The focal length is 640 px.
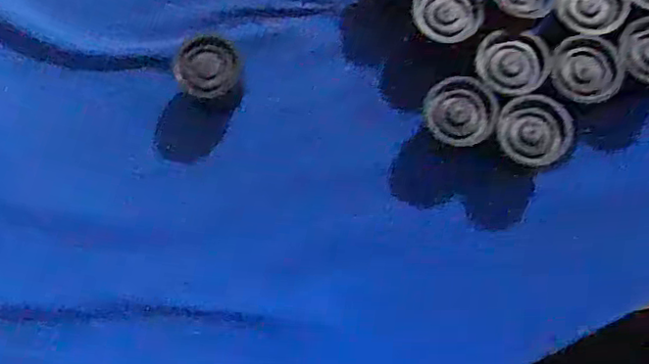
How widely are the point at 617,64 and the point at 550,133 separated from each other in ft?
0.158

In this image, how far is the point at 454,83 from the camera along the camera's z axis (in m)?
0.317

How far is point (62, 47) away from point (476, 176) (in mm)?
244

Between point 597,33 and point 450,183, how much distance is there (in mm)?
103

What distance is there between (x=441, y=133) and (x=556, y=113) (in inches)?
2.16

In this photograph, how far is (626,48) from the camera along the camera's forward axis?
1.025ft

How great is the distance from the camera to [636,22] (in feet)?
1.029

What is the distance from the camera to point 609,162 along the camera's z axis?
1.079ft

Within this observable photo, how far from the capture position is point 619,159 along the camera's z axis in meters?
0.331

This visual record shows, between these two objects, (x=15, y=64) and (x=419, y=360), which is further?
(x=15, y=64)

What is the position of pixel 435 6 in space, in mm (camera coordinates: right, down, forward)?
(57, -90, 326)

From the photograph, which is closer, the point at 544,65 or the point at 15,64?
the point at 544,65

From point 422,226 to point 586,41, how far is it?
122 millimetres

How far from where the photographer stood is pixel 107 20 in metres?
0.370

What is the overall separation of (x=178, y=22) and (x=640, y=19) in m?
0.245

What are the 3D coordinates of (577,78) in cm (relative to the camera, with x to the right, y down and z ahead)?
(12.3, -5.0, 31.1)

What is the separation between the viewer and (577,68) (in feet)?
1.025

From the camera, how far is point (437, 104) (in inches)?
12.47

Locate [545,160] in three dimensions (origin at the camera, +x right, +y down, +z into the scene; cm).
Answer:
(10.6, -1.0, 30.6)

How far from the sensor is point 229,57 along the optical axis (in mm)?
325

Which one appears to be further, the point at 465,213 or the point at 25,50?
the point at 25,50
